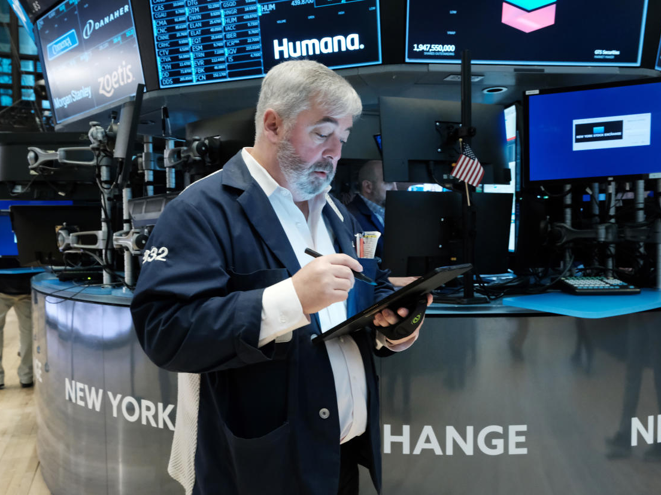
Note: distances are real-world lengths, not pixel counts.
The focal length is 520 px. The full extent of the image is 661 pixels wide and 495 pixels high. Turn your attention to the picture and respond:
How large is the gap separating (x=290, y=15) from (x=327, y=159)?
8.39ft

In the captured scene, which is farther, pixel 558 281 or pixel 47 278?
pixel 47 278

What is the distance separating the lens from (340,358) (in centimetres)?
119

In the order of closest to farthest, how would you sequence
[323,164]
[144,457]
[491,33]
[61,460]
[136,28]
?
1. [323,164]
2. [144,457]
3. [61,460]
4. [491,33]
5. [136,28]

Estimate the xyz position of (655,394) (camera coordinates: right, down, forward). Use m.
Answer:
(1.21, 0.55, 1.95)

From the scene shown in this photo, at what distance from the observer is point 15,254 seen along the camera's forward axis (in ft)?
13.3

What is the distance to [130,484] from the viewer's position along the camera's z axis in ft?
7.44

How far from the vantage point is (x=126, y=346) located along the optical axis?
2.22m

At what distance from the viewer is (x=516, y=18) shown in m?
3.09

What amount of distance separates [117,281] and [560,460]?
231cm

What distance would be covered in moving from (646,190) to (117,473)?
9.88 feet

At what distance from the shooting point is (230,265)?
3.45 ft

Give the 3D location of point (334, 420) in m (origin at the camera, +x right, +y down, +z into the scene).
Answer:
(0.01, 0.37, 1.10)

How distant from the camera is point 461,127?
209cm

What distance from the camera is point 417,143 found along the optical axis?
226 centimetres

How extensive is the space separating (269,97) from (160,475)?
1.76 meters

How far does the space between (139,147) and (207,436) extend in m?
2.98

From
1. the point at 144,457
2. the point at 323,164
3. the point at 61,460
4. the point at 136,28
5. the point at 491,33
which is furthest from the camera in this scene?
the point at 136,28

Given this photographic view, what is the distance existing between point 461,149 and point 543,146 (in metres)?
0.48

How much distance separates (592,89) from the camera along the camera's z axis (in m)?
2.24

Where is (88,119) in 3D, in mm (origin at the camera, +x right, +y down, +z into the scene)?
(-2246, -1191, 4794)

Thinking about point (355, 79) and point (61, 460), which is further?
point (355, 79)

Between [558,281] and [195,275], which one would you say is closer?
[195,275]
